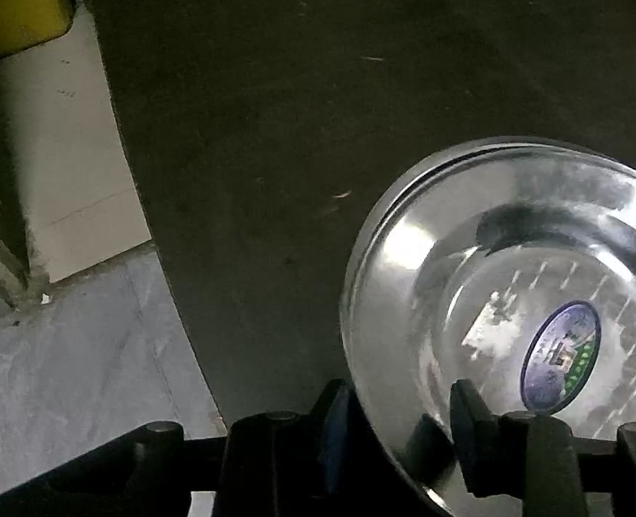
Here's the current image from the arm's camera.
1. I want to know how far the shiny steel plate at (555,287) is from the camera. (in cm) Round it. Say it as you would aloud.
eighteen centimetres
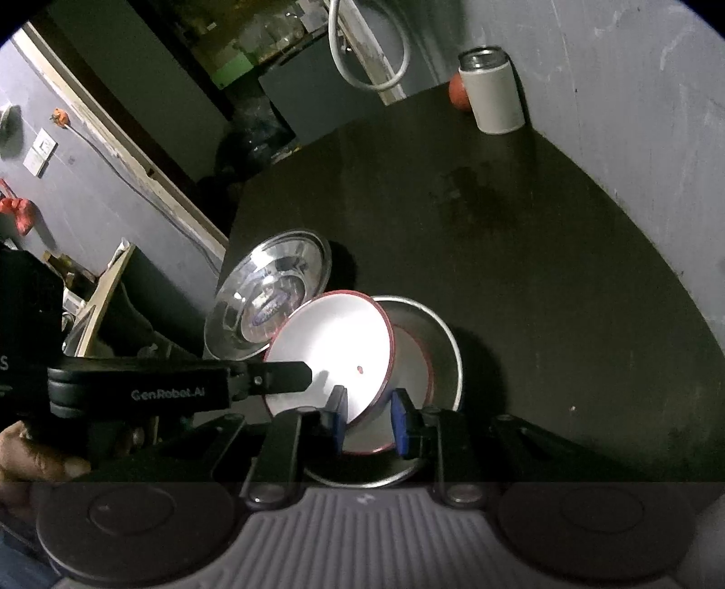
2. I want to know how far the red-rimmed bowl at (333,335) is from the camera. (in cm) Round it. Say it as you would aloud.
nineteen centimetres
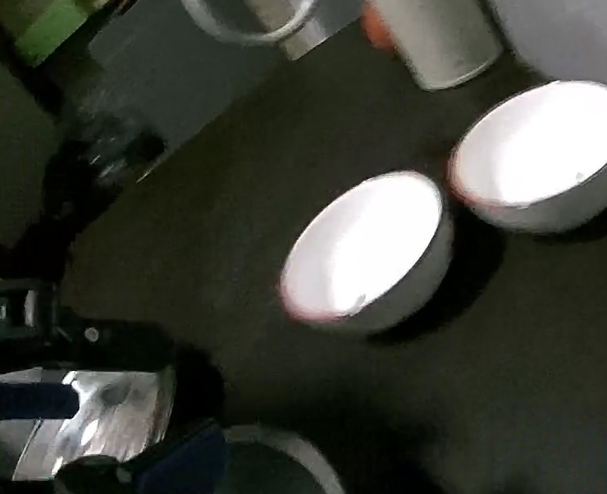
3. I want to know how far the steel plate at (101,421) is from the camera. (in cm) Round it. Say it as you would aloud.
thirty-seven centimetres
